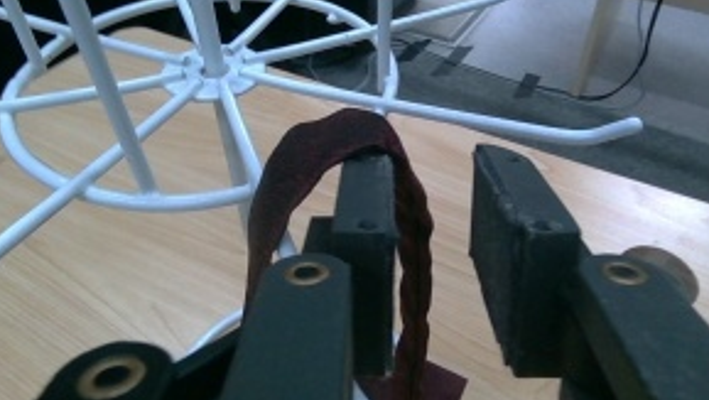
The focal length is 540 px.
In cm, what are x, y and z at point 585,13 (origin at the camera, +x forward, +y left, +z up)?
(187.6, -85.5, 69.0)

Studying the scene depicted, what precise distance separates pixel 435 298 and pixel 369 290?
261 millimetres

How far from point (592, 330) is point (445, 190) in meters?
0.33

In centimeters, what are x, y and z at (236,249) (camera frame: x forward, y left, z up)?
(36.3, 7.7, -3.2)

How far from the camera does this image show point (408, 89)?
1.60 meters

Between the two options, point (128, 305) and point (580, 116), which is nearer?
point (128, 305)

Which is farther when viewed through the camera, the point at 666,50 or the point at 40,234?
the point at 666,50

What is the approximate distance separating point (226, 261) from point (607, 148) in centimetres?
131.5

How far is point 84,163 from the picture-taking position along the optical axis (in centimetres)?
42.8

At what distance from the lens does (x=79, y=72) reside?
1.697 ft

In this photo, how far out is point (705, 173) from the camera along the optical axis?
1.32 metres

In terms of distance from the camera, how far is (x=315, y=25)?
164.3cm

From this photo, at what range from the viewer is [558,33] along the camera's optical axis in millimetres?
1795

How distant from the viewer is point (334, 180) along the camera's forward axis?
403 millimetres

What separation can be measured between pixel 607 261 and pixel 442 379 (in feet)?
0.73

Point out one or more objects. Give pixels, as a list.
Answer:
- wire rack [204,74]

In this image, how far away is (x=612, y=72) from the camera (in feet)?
5.32
